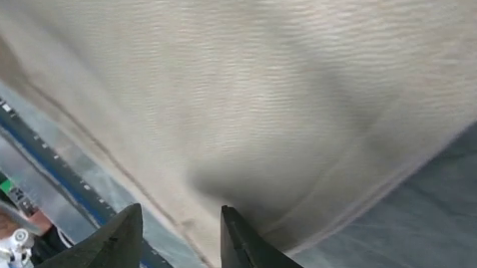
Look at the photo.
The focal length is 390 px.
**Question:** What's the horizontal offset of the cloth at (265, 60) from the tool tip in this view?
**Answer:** 23 millimeters to the right, more or less.

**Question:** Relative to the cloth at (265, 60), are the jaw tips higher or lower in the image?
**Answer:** The jaw tips are lower in the image.

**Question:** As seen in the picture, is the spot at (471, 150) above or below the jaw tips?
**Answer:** In the picture, the spot at (471, 150) is above the jaw tips.

